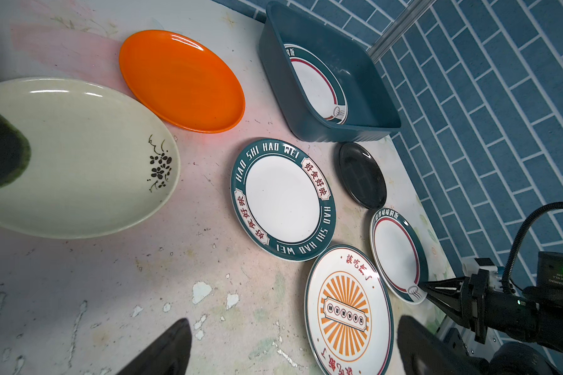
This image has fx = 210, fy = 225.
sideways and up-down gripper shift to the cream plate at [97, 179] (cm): 19 left / 2 up
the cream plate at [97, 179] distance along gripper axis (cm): 14
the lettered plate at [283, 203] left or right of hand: left
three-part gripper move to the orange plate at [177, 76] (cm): 16 left / 11 up / 27 forward
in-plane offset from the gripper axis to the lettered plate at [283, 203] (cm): 1 left / 6 down
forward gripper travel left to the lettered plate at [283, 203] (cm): 23
